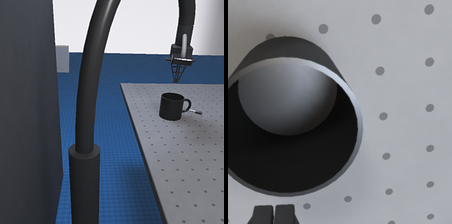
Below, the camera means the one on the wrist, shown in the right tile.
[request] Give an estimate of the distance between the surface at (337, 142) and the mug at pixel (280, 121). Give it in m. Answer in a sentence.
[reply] The surface at (337, 142) and the mug at pixel (280, 121) are 0.065 m apart.
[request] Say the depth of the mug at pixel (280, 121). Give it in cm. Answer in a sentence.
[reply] Measured from the camera, the mug at pixel (280, 121) is 23.7 cm away.
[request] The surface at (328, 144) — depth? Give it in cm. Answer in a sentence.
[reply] The surface at (328, 144) appears at a camera distance of 20.7 cm.
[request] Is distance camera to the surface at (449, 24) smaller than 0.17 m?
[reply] no
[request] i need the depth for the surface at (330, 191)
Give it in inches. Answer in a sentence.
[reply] Measured from the camera, the surface at (330, 191) is 10.9 in away.
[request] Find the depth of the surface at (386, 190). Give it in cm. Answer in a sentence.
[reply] The estimated depth of the surface at (386, 190) from the camera is 28.7 cm.
